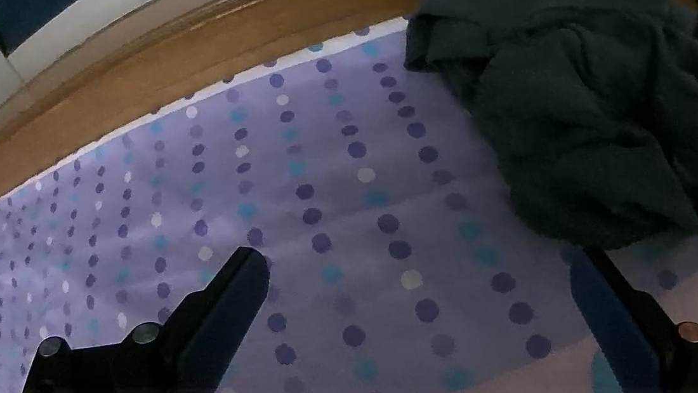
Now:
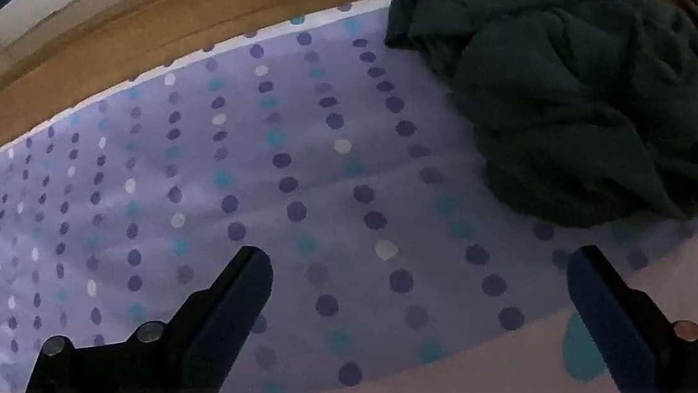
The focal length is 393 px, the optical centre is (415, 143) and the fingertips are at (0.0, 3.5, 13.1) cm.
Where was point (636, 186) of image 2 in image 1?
[663, 208]
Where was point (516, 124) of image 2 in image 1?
[538, 148]
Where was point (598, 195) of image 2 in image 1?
[624, 218]
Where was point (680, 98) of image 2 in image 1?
out of view
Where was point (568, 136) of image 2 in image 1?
[592, 159]
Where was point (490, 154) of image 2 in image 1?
[513, 180]
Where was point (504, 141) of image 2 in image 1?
[526, 166]
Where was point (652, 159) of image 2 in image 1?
[679, 178]
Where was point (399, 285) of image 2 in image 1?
[425, 314]
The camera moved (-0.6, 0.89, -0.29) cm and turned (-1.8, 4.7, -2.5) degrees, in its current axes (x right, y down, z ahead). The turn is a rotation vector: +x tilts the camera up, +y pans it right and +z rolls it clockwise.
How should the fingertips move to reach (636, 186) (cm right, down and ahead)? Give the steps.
Same point in image 1: (663, 208)
Lens distortion: too large to triangulate
Estimated depth ≈ 17.9 cm
Right of the camera ≈ 11.4 cm
Down from the camera ≈ 2.2 cm
Offset = (right, down, depth) − fingertips = (11.4, 2.2, 17.9) − (0.0, 3.5, 13.1) = (11.4, -1.3, 4.8) cm
Between the fingers? no
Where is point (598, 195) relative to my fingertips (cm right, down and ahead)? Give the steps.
Same point in image 1: (624, 218)
Lens distortion: too large to triangulate
Estimated depth ≈ 19.4 cm
Right of the camera ≈ 9.8 cm
Down from the camera ≈ 2.8 cm
Offset = (right, down, depth) − fingertips = (9.8, 2.8, 19.4) − (0.0, 3.5, 13.1) = (9.8, -0.7, 6.3) cm
Between the fingers? no
